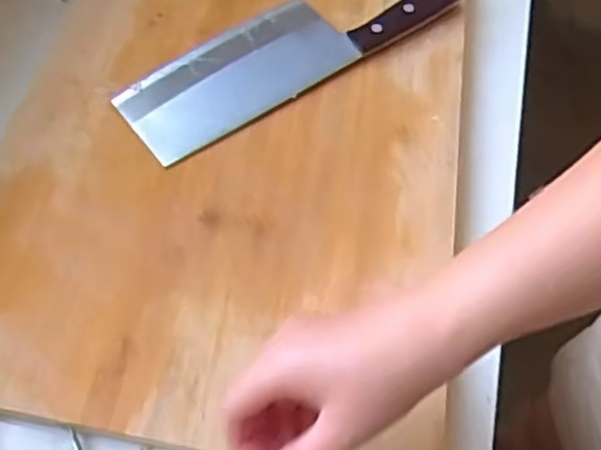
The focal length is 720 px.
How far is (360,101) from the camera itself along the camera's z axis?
602mm

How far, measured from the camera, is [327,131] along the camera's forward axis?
588 mm

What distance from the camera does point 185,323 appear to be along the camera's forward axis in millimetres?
502

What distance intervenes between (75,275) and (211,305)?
0.100 meters

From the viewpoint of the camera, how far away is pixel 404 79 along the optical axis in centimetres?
62.2

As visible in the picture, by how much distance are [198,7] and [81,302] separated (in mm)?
301

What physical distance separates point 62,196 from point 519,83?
406 millimetres

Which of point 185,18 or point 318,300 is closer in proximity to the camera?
point 318,300

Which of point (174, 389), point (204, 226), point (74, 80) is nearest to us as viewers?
point (174, 389)

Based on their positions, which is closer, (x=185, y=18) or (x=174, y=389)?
(x=174, y=389)

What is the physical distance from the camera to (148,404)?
47.5 centimetres

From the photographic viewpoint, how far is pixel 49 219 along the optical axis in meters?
0.526

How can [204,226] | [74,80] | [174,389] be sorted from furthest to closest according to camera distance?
[74,80] → [204,226] → [174,389]

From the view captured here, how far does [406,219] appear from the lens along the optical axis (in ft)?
1.817

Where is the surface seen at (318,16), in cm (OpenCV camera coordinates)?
(1.7, -19.0, 65.4)

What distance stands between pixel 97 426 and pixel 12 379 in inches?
2.59

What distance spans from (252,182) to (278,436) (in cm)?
21.4

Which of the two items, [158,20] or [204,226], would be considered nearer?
[204,226]

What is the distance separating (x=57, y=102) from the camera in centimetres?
58.9

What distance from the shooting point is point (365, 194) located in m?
0.567

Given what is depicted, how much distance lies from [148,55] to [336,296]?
27.8cm

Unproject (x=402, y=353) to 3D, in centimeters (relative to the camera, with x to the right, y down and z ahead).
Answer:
(4.9, 6.2, 36.0)

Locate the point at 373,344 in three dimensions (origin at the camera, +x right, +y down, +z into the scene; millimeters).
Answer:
(35, 58, 362)
